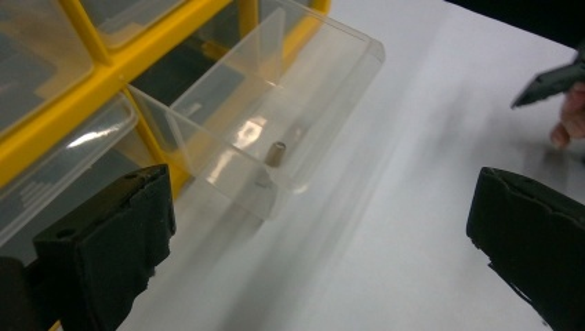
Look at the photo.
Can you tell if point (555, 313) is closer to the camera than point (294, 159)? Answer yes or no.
Yes.
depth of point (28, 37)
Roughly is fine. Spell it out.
Four inches.
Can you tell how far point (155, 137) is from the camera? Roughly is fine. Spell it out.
Seven inches.
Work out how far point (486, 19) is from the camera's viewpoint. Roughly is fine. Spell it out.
Fifteen inches.
